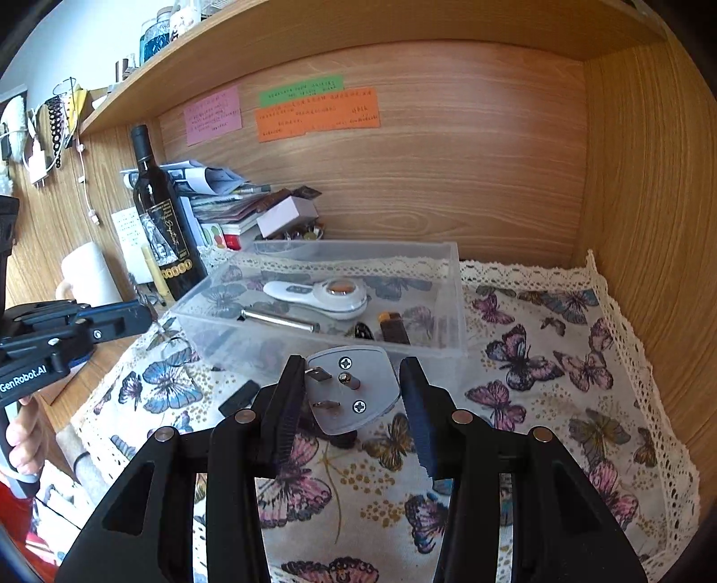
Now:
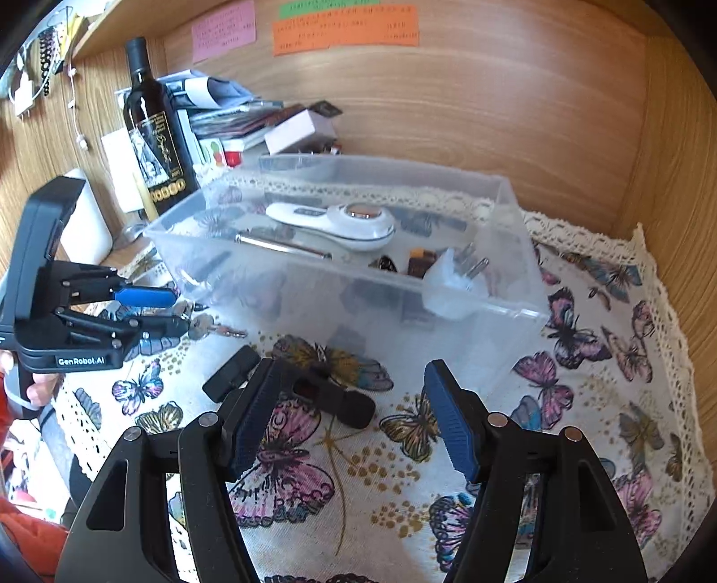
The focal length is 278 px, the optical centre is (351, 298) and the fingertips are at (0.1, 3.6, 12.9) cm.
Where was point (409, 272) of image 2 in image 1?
[382, 333]
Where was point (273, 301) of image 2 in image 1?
[274, 363]
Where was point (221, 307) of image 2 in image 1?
[234, 369]
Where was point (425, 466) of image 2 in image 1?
[399, 474]
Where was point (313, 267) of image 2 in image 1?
[304, 338]
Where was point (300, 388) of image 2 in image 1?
[302, 424]
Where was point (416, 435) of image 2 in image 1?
[390, 452]
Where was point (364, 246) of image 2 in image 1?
[344, 316]
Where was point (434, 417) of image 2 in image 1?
[403, 437]
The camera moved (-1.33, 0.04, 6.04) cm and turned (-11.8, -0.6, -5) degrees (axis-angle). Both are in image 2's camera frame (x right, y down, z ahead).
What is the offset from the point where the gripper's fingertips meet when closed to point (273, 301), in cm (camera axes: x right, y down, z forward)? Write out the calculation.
Match in image 1: (274, 363)
Lens distortion: small
With the camera's turn undone = (274, 363) rotated by (11.8, 0.6, 5) degrees = (276, 298)
Parallax in x = 276 - 273 = 3 px, too small to triangulate
Estimated depth ~ 15.9 cm
Right of the camera = (x - centre x) * depth / focal length = (273 - 351) * 15.9 / 278 = -4.5 cm
Down from the camera = (y - centre y) * depth / focal length = (301 - 298) * 15.9 / 278 = 0.2 cm
Offset = (right, down, depth) - fingertips = (-4.5, 0.2, 15.9) - (0.1, 3.6, 12.9) = (-4.6, -3.4, 3.0) cm
Between the fingers? no
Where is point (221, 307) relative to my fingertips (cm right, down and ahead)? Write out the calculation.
Match in image 1: (234, 369)
Lens distortion: too large to triangulate
Estimated depth ~ 19.5 cm
Right of the camera ~ -10.0 cm
Down from the camera ~ 0.7 cm
Offset = (right, down, depth) - fingertips = (-10.0, 0.7, 19.5) - (0.1, 3.6, 12.9) = (-10.1, -2.9, 6.6) cm
Between the fingers? no
